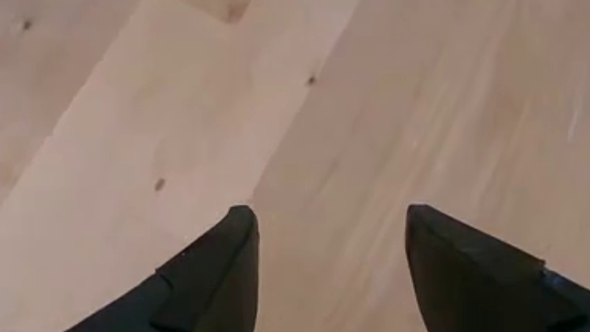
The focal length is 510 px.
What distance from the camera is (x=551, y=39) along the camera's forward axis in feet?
0.826

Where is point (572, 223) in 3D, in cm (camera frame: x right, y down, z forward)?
(12.6, 2.6, 23.4)

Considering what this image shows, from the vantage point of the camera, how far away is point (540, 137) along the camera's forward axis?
0.242 meters

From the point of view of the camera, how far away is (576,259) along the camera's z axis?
0.231m

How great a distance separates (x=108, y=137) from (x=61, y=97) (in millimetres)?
29

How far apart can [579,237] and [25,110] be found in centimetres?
25.9

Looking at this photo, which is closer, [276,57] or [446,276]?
[446,276]

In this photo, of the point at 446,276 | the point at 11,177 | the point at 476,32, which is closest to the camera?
the point at 446,276

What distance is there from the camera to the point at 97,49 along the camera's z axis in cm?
23.4

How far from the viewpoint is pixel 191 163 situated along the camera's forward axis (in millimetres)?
227

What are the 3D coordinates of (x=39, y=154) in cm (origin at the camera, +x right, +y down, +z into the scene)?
(-11.4, -0.5, 22.3)

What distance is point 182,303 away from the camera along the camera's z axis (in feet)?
0.212

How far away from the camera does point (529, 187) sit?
236 millimetres

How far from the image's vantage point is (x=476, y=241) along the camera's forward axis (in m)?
0.087

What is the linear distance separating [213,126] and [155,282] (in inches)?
6.50

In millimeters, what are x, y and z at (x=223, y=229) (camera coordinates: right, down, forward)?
(-13, 11, 92)

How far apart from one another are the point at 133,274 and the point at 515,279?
178 millimetres

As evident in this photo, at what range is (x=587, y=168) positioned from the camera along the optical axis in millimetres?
240

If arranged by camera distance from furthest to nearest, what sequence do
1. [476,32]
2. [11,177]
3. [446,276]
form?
[476,32] > [11,177] > [446,276]

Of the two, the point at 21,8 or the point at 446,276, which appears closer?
the point at 446,276

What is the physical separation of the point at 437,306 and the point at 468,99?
0.566ft

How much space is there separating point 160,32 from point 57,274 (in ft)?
0.389

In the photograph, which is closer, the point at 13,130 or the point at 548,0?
the point at 13,130
